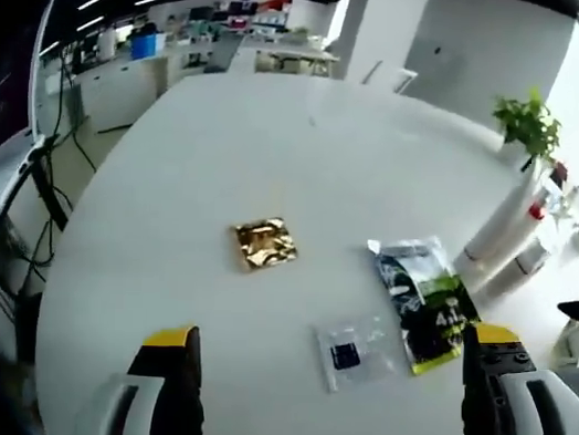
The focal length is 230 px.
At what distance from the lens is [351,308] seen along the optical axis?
207 millimetres

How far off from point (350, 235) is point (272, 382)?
186 mm

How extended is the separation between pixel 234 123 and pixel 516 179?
37.90 inches

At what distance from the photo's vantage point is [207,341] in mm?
173

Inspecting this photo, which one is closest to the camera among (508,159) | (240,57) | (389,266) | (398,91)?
(389,266)

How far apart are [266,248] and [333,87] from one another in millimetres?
788

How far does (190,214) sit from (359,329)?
0.755ft

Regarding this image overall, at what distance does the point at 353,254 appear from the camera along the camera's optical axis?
254mm

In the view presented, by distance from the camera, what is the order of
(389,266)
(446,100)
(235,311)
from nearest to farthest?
(235,311) < (389,266) < (446,100)

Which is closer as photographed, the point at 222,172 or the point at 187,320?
the point at 187,320

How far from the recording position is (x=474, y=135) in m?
0.804

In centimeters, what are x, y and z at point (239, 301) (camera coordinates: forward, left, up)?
(20.4, 4.8, -7.6)

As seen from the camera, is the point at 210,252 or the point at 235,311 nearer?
the point at 235,311

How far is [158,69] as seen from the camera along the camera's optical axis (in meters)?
1.842

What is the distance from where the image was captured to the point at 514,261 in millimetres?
161

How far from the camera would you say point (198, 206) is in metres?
0.283

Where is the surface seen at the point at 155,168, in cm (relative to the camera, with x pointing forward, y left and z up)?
(33.2, 22.2, 8.0)

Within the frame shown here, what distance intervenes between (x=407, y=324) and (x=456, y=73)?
3.029 metres

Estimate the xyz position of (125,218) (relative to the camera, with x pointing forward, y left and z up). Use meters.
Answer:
(0.256, 0.221, 0.001)

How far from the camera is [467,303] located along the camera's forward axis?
205 mm

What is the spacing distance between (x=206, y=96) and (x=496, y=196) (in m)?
0.840

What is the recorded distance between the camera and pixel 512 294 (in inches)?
8.48

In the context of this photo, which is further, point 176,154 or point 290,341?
point 176,154
